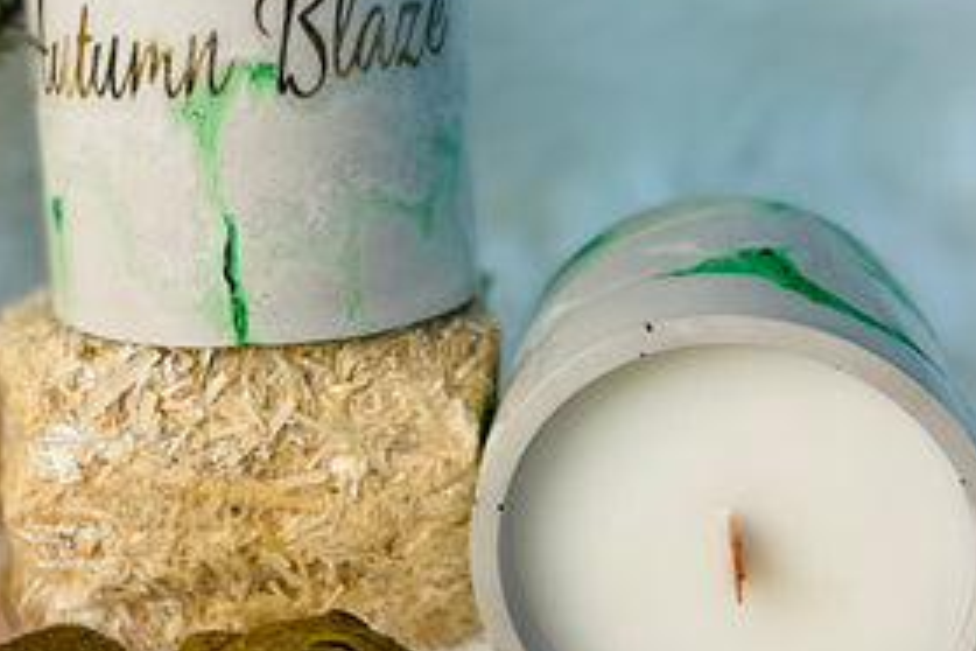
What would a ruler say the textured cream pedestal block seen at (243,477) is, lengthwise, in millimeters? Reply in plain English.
The maximum extent of the textured cream pedestal block seen at (243,477) is roughly 83 millimeters.
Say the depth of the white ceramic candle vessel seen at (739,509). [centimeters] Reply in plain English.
The white ceramic candle vessel seen at (739,509) is at a depth of 48.5 centimeters.
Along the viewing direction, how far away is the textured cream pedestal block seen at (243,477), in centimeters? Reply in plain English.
The distance from the camera to the textured cream pedestal block seen at (243,477) is 51.6 centimeters.
